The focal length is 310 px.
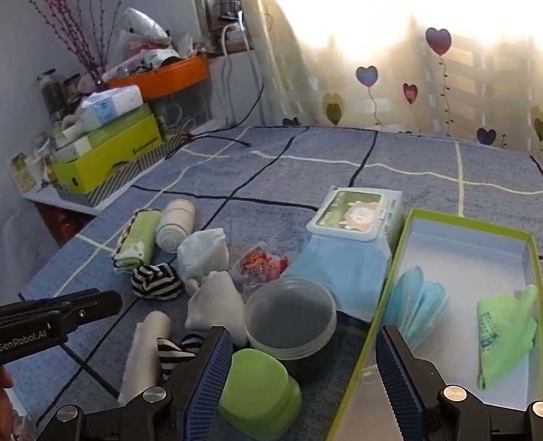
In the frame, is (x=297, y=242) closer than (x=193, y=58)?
Yes

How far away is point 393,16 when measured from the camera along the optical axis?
1.757 feet

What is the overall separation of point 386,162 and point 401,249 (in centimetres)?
24.3

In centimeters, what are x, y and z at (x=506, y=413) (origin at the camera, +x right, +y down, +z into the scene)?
(6.3, 5.1, 5.5)

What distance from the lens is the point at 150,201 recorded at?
546 mm

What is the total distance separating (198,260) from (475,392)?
0.289 m

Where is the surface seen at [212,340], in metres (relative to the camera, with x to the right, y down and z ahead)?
(-0.022, 0.042, 0.105)

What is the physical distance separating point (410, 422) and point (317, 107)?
71.6cm

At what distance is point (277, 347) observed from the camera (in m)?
0.202

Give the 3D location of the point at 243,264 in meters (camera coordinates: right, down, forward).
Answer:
(-0.029, 0.046, 0.326)

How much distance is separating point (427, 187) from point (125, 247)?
1.418 ft

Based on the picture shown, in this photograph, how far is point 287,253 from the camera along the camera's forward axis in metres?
0.363

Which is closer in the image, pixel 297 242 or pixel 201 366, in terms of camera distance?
pixel 201 366

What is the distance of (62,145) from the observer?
2.089ft

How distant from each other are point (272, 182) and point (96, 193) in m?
0.395

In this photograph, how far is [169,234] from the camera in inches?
15.00

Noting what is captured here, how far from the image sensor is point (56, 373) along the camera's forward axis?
270mm

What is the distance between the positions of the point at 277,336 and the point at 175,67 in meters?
0.756

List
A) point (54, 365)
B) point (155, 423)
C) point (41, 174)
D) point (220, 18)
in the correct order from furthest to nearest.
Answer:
point (41, 174) > point (220, 18) > point (54, 365) > point (155, 423)

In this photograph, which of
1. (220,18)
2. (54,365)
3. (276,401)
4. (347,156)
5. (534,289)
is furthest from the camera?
(220,18)

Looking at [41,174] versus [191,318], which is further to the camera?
[41,174]

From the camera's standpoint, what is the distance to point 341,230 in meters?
0.265

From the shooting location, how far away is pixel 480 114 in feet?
1.752
